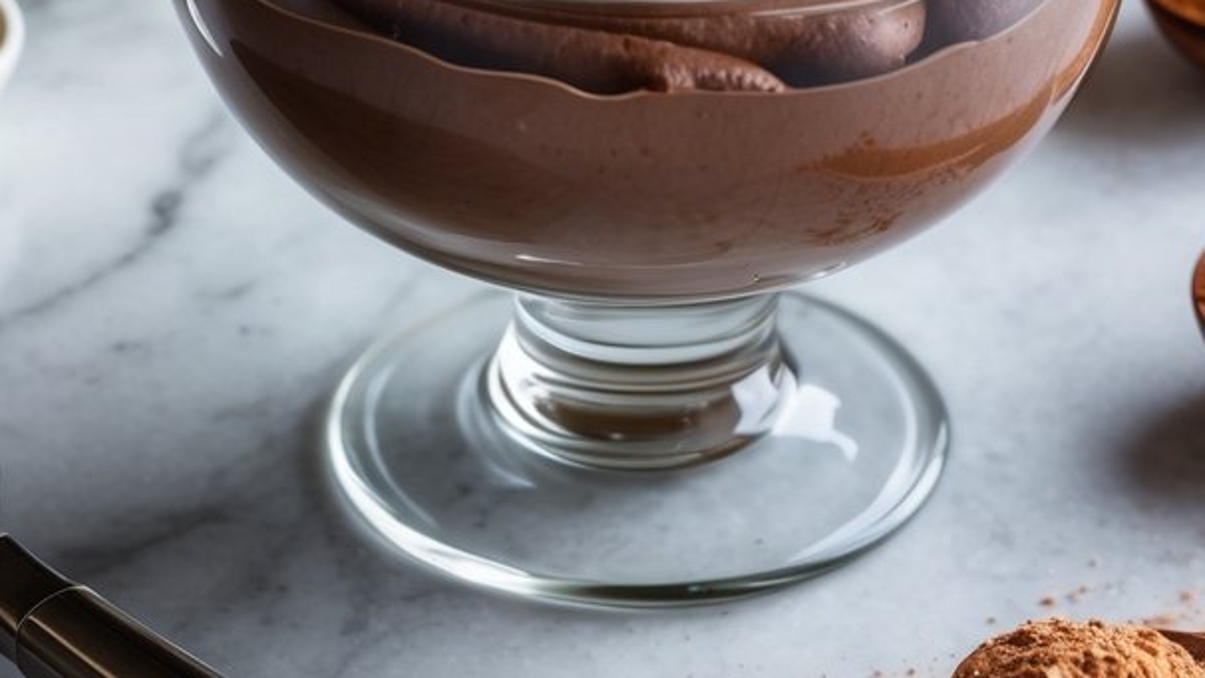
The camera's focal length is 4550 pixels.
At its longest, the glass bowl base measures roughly 2.9 in.
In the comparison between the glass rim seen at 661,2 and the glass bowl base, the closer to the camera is the glass rim.
